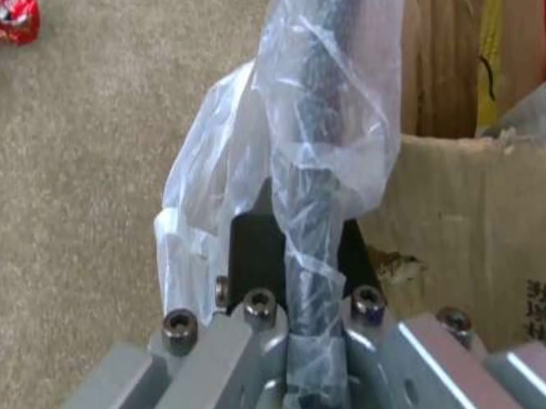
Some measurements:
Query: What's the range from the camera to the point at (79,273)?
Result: 0.345 meters
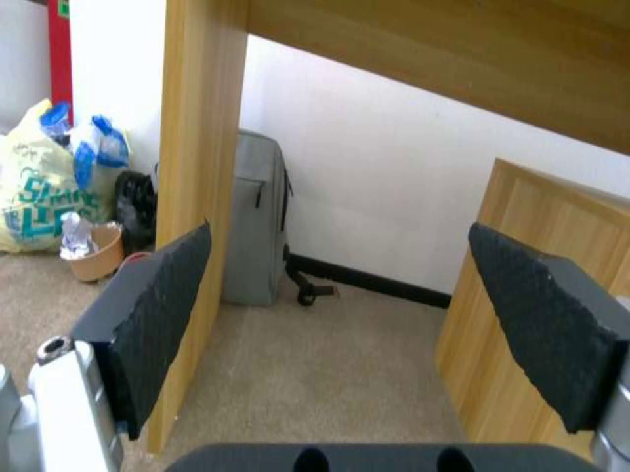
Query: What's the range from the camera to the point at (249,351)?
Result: 0.807 meters
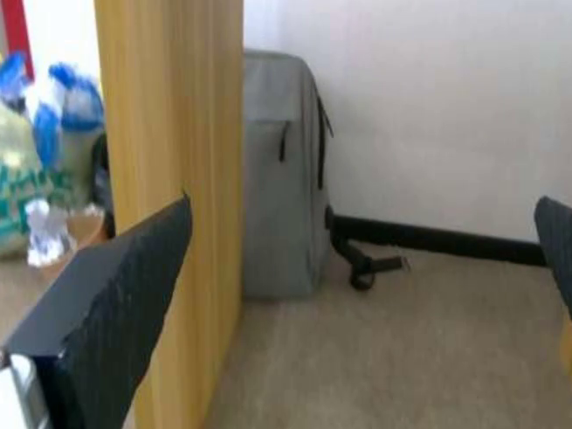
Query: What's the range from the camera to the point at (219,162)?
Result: 0.648 meters
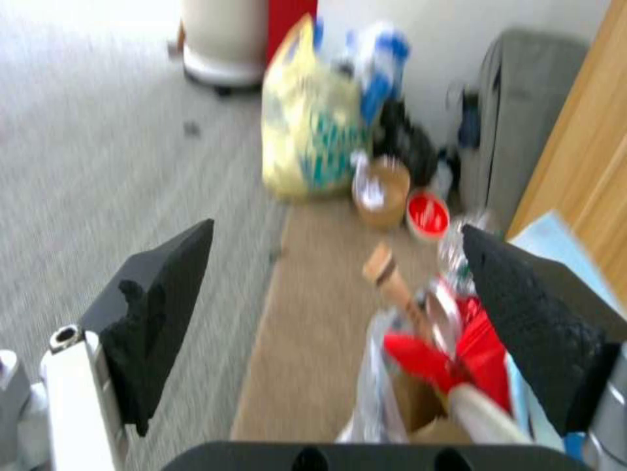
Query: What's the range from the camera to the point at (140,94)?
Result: 1.136 meters
